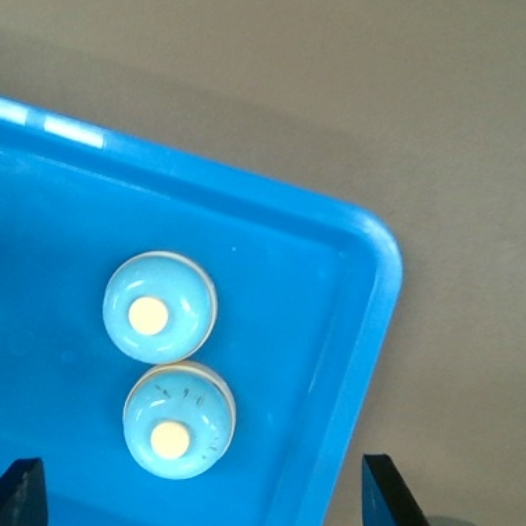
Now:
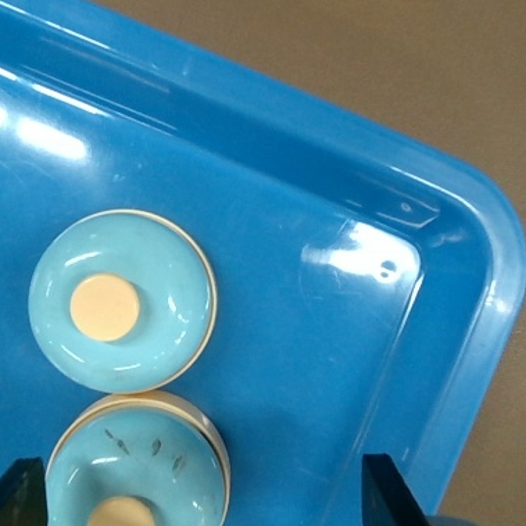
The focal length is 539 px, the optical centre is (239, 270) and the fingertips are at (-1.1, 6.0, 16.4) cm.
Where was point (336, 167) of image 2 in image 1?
[278, 215]
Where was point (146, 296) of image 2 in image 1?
[170, 307]
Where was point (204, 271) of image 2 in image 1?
[205, 286]
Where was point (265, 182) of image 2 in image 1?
[239, 224]
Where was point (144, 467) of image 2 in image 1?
[180, 404]
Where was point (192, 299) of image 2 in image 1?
[197, 305]
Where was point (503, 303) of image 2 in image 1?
[387, 288]
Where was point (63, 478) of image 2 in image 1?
[134, 414]
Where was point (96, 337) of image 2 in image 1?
[144, 333]
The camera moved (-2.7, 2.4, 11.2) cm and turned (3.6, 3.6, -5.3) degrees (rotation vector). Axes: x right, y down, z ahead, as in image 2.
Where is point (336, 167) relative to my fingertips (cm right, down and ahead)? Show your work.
Same point in image 1: (278, 215)
Lens distortion: small
Corrected for the turn = (278, 215) rotated by (-3.6, -3.6, 5.3) degrees = (247, 251)
Disparity in x = 247 - 336 = -89 px
Pixels from centre = 247 - 239 = 8 px
Depth = (focal length · move right - pixels from centre · move ahead) / disparity = (539 · (-2.7) - 8 · 11.2) / (-89) = (-1455.3 - 89.6) / (-89) = -1544.9 / (-89) = 17.4 cm
Right of the camera = (x - centre x) · depth / focal length = (336 - 239) · 17.4 / 539 = 3.1 cm
Down from the camera = (y - centre y) · depth / focal length = (167 - 270) · 17.4 / 539 = -3.3 cm
Offset = (right, down, depth) - fingertips = (3.1, -3.3, 17.4) - (-1.1, 6.0, 16.4) = (4.2, -9.3, 1.0) cm
Would the fingertips close on that exact spot? no
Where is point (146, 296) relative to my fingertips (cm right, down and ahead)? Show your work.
Same point in image 1: (170, 307)
Lens distortion: small
Corrected for the turn = (170, 307) rotated by (-3.6, -3.6, 5.3) degrees = (130, 333)
Disparity in y = 333 - 296 = 37 px
Pixels from centre = 333 - 270 = 63 px
Depth = (focal length · move down - pixels from centre · move ahead) / disparity = (539 · 2.4 - 63 · 11.2) / 37 = (1293.6 - 705.6) / 37 = 588 / 37 = 15.9 cm
Right of the camera = (x - centre x) · depth / focal length = (146 - 239) · 15.9 / 539 = -2.7 cm
Down from the camera = (y - centre y) · depth / focal length = (296 - 270) · 15.9 / 539 = 0.8 cm
Offset = (right, down, depth) - fingertips = (-2.7, 0.8, 15.9) - (-1.1, 6.0, 16.4) = (-1.6, -5.2, -0.5) cm
Would the fingertips close on that exact spot? no
